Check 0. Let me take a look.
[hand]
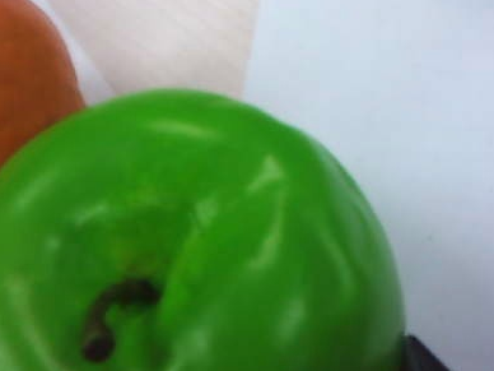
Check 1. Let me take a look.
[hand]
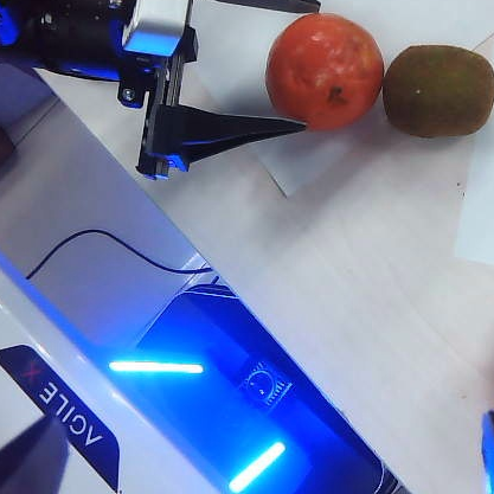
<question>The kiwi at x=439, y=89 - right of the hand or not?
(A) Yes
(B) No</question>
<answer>A</answer>
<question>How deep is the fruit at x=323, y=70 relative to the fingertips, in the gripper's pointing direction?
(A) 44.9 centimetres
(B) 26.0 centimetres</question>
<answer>B</answer>
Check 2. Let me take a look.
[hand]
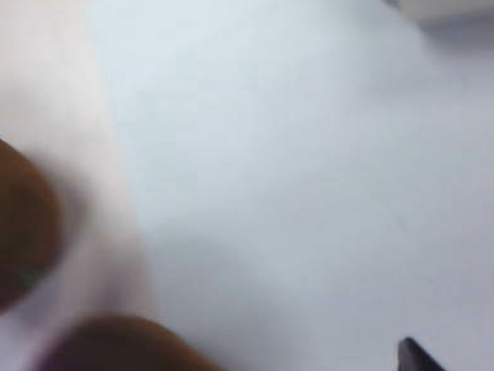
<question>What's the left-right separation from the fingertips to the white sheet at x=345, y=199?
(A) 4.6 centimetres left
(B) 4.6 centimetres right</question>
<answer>B</answer>
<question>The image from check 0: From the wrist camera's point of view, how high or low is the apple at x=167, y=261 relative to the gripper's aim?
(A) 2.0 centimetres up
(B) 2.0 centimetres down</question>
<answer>A</answer>
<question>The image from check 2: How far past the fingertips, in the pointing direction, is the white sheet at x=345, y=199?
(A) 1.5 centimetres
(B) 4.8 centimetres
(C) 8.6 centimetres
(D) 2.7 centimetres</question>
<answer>C</answer>
